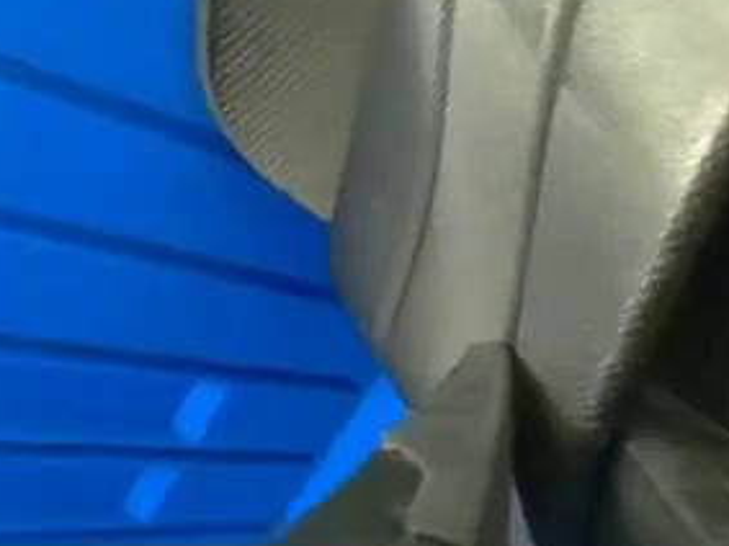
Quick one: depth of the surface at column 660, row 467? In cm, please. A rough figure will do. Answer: Roughly 7 centimeters.
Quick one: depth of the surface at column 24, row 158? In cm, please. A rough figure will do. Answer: Roughly 17 centimeters.
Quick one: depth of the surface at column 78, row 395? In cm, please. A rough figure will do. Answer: Roughly 22 centimeters.
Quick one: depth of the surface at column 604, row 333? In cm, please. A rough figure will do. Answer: Roughly 9 centimeters.
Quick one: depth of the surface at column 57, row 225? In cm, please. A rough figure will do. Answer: Roughly 18 centimeters.
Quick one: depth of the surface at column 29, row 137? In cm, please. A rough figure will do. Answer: Roughly 17 centimeters.
